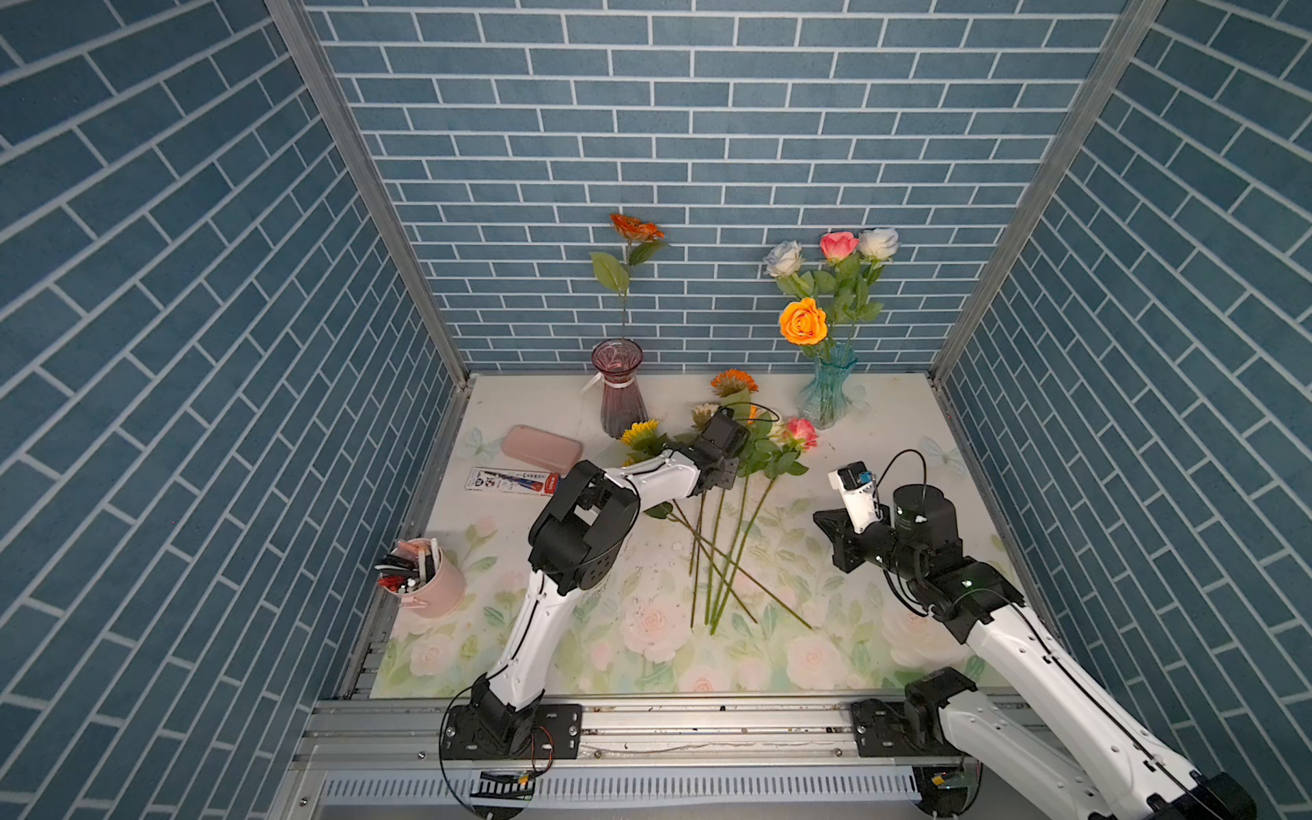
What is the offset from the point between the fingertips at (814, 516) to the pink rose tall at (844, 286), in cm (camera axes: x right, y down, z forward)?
10.5, -40.9, 17.4
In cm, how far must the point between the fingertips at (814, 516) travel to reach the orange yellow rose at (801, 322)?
31.5
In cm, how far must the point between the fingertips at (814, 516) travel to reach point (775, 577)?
18.3
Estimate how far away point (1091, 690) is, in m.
0.467
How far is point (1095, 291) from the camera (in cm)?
80.6
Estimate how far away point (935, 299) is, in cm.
111.5
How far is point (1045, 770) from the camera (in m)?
0.521
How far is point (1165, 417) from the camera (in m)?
0.688
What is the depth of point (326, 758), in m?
0.732
